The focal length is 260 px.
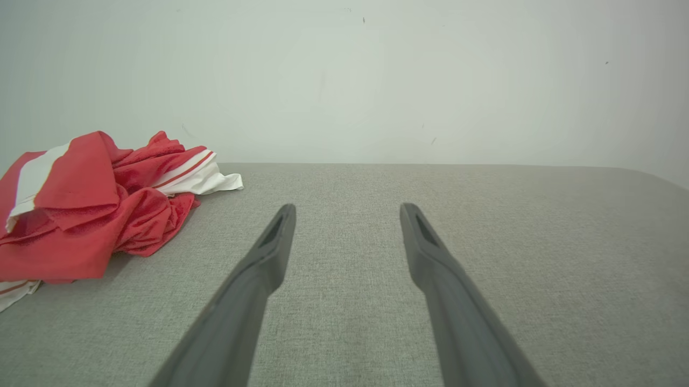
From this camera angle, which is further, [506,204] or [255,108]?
[255,108]

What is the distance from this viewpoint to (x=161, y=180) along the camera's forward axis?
1.072 ft

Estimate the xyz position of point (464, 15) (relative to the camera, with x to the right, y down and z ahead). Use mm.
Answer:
(245, -393, 523)

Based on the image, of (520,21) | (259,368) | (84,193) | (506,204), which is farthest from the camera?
(520,21)

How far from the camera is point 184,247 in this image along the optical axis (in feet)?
0.917

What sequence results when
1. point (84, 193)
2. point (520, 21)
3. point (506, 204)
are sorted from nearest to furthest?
point (84, 193), point (506, 204), point (520, 21)

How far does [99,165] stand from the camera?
0.262m

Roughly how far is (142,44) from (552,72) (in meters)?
0.904

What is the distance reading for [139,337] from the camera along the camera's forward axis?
20.1 cm

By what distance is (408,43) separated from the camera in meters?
0.549

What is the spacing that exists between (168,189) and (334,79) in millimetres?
416

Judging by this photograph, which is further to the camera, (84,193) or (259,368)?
(84,193)

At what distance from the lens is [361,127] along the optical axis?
63.4 cm

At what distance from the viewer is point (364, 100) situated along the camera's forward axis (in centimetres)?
60.5

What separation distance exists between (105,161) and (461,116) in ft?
2.173

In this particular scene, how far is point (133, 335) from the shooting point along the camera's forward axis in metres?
0.202

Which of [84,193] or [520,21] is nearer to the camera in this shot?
[84,193]

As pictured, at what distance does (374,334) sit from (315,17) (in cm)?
58.7

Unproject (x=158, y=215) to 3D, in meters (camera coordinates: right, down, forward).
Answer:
(-0.203, 0.011, 0.279)

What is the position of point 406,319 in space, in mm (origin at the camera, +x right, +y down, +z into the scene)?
(51, 95, 216)

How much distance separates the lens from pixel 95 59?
1.779 ft

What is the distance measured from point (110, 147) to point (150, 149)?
0.044m

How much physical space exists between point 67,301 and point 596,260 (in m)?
0.527
